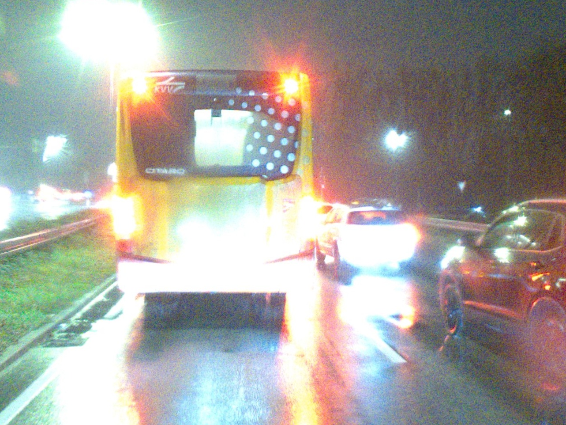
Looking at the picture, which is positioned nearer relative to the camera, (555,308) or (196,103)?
(555,308)

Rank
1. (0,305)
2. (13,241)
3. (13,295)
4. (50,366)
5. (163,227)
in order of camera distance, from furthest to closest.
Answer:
(13,241) > (13,295) > (0,305) > (163,227) > (50,366)

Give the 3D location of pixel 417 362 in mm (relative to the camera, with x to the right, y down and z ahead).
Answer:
(1312, 1396, 7076)

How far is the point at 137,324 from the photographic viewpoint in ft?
29.0

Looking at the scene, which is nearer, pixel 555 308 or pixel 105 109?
pixel 555 308

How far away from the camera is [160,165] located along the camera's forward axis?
339 inches

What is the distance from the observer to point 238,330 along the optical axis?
8.71 metres

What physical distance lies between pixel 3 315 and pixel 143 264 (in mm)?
1753

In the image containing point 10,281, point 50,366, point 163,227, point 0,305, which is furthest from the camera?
point 10,281

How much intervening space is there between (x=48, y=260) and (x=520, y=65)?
109 ft

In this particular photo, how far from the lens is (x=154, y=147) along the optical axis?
866 cm

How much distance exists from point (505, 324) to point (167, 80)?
15.4 feet

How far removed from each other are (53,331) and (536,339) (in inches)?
203

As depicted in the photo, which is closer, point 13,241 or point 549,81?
point 13,241

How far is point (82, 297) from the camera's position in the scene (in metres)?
10.7

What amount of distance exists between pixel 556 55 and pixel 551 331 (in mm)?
37649

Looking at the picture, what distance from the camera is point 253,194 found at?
8767mm

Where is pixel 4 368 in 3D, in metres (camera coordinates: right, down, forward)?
(-2.51, 1.33, 6.31)

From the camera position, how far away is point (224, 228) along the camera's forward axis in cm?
871

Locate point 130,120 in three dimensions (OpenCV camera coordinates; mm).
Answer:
(-1869, -1073, 8626)

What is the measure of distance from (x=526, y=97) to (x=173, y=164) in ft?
117

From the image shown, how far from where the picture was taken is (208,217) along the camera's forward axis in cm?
871

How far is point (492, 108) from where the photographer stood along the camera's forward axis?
4193cm
